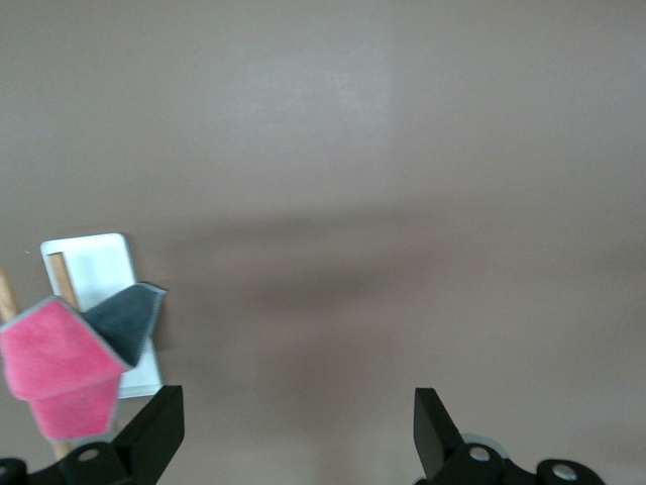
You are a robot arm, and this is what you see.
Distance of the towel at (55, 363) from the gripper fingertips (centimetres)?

36 cm

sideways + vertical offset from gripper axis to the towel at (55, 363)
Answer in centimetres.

left 27 cm, then down 8 cm

